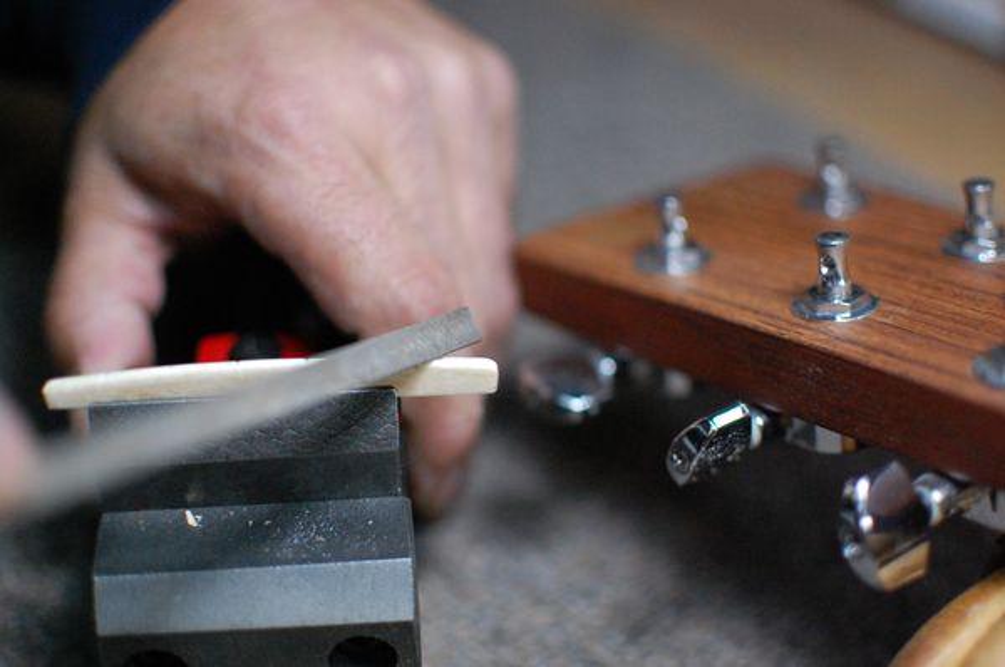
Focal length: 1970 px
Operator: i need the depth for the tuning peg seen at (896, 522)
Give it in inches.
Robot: 12.6
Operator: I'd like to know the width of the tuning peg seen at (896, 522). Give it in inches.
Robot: 0.8
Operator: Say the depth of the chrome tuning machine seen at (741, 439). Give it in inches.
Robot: 13.7
